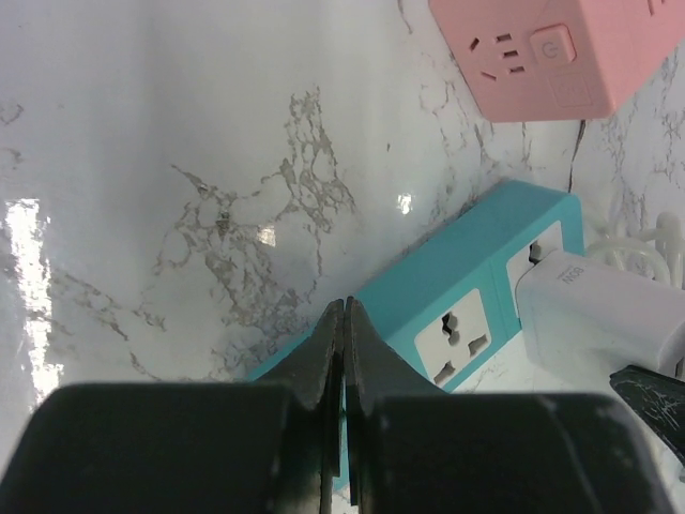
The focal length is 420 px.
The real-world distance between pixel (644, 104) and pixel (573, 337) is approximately 165 millimeters.
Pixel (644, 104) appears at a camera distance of 238 millimeters.
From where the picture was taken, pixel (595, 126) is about 223 millimeters away.
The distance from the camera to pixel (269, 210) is 152 millimeters.
